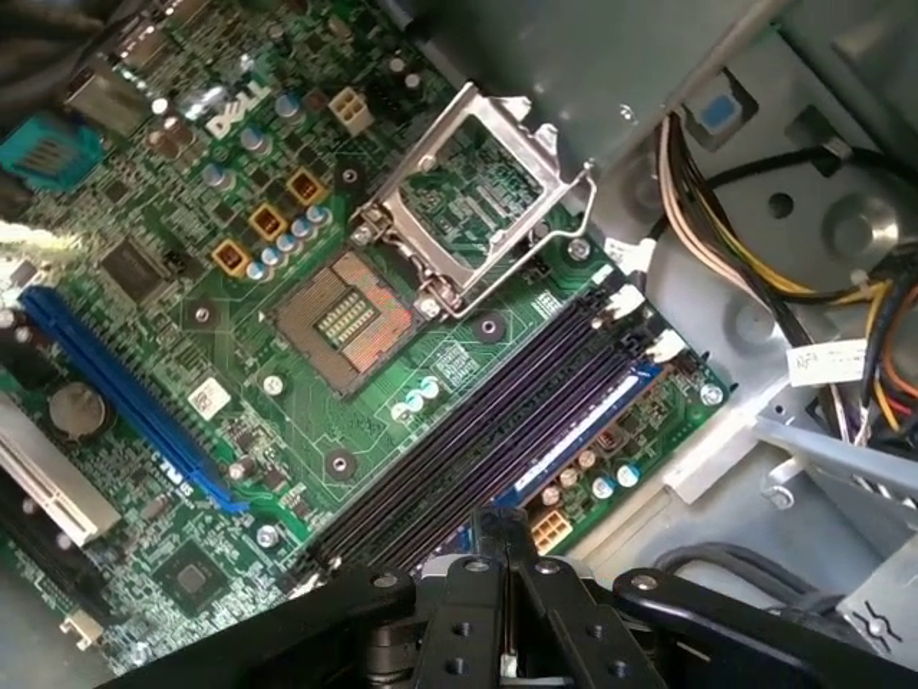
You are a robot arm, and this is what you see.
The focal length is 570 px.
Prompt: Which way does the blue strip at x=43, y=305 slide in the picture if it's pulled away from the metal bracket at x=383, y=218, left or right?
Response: Left

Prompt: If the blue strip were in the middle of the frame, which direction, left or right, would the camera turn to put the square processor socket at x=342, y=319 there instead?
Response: Right

